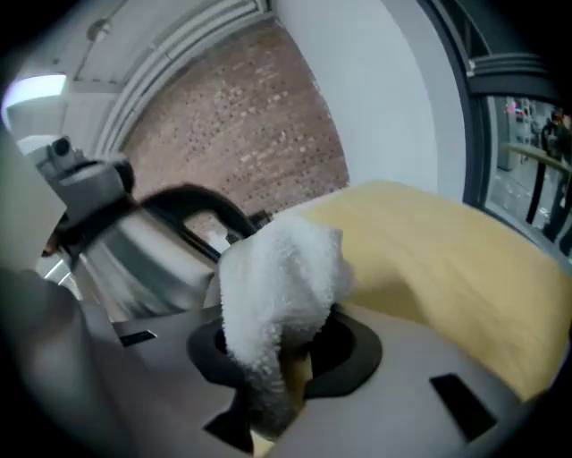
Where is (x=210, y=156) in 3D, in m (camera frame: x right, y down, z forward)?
(-0.870, -0.839, 1.320)

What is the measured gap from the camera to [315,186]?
4.884ft

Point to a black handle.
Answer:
[201, 205]

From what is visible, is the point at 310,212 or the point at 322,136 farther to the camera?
the point at 322,136

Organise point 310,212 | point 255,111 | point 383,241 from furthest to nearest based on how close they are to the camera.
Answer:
point 255,111
point 310,212
point 383,241

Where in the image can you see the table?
(448, 250)

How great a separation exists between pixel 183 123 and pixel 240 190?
3.537 feet

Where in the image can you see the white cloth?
(277, 277)

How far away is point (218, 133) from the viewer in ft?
3.922

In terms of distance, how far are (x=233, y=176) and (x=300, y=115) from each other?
97.7 cm

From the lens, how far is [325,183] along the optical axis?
57.66 inches

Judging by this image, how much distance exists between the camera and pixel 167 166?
1350 millimetres

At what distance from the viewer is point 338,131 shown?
113.8 cm

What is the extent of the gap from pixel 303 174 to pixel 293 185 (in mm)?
164

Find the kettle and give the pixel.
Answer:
[147, 259]

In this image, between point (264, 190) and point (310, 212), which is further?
point (264, 190)

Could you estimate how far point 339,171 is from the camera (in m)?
1.381

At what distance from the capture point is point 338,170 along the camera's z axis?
1.377m

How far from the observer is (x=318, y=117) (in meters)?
1.108

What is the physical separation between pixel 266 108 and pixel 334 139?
761 millimetres

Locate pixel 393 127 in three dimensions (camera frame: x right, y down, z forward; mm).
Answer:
(521, -495, 460)
